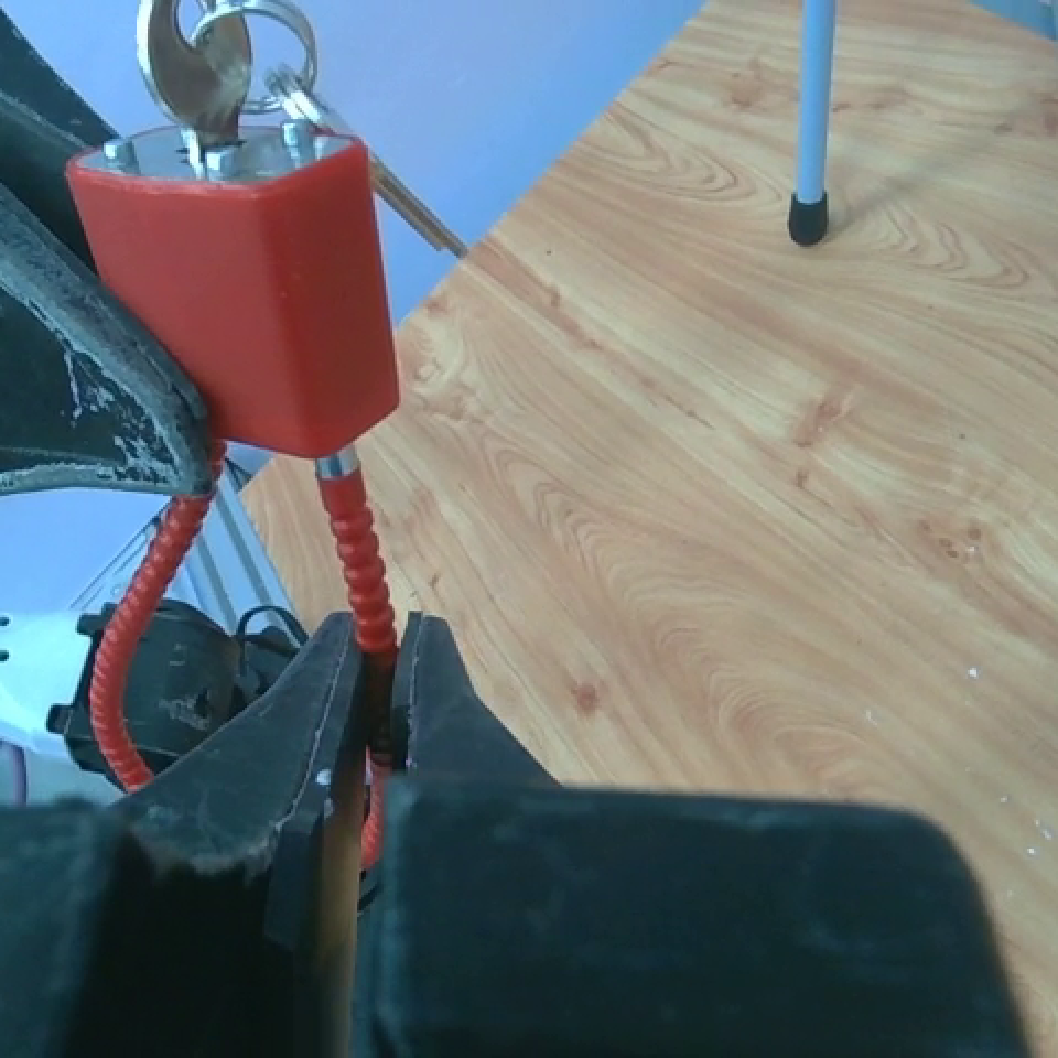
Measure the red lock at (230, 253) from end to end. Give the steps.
Physical size ≈ 3.0 cm
Endpoints: (217, 150), (255, 443)
Size in the image = √((255 − 217)² + (443 − 150)²) = 295 px
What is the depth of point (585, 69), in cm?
68.3
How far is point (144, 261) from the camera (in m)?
0.099
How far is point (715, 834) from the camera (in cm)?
3.3
